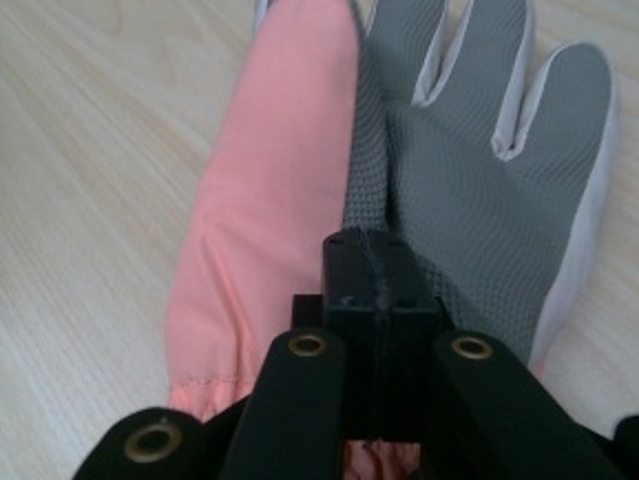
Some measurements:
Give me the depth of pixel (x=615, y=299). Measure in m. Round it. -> approximately 0.14m
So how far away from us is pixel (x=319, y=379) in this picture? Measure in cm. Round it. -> approximately 7cm
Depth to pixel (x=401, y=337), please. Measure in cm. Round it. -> approximately 8cm
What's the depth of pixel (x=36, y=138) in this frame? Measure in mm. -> approximately 180mm
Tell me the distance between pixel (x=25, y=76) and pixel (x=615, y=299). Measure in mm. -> approximately 230mm
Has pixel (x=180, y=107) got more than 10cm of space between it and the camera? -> yes
